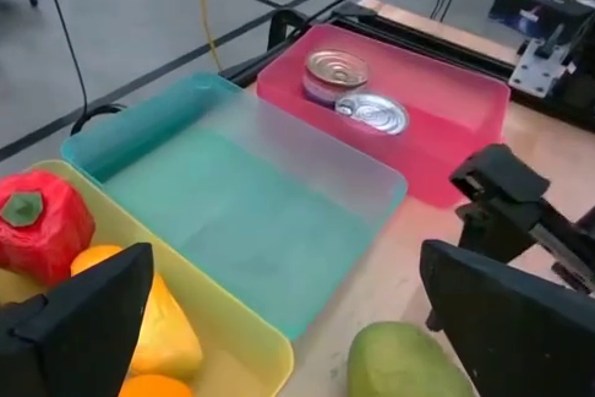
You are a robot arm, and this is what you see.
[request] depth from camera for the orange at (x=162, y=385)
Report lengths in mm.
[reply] It's about 232 mm away.
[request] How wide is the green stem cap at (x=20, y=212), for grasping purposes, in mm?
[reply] Probably around 27 mm.
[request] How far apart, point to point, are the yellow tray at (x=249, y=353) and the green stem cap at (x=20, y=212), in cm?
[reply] Roughly 18.6 cm.
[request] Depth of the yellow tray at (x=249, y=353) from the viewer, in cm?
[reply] Roughly 27.6 cm from the viewpoint.
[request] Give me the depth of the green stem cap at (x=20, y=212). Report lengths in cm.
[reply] It's 27.1 cm away.
